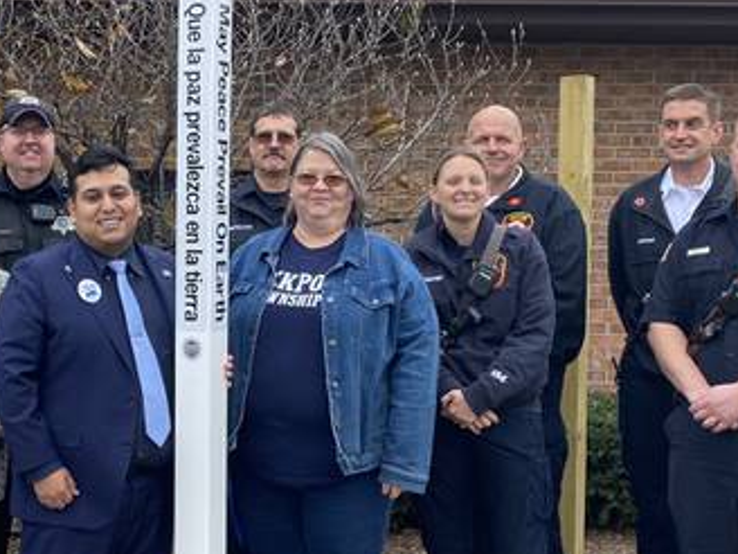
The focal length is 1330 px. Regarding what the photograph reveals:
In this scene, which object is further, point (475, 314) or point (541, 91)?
point (541, 91)

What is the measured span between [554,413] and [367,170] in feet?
8.28

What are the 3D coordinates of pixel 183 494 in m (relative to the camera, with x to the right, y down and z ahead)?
(-0.55, 0.65, 3.94)

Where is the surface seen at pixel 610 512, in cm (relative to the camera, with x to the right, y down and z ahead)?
(136, 135, 783)

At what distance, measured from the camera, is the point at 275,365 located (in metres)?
4.11

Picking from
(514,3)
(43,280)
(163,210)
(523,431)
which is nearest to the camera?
(43,280)

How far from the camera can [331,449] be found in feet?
13.4

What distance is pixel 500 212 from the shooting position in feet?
16.3

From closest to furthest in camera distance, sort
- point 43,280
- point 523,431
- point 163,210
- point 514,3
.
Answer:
point 43,280 → point 523,431 → point 163,210 → point 514,3

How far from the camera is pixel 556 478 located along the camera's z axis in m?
5.48

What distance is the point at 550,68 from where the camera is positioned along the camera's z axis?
29.4 feet

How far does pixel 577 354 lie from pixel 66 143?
2.47m

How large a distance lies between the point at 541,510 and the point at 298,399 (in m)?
0.99

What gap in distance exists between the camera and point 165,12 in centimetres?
566

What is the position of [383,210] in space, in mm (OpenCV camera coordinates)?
(75, -380, 7792)

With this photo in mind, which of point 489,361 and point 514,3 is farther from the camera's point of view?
point 514,3

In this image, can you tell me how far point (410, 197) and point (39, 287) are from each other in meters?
4.27

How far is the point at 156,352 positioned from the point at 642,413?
2.07m

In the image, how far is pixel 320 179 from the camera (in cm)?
407

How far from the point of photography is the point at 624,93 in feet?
29.7

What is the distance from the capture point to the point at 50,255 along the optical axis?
3.85 meters

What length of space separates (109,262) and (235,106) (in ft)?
7.49

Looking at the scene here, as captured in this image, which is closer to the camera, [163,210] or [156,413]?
[156,413]
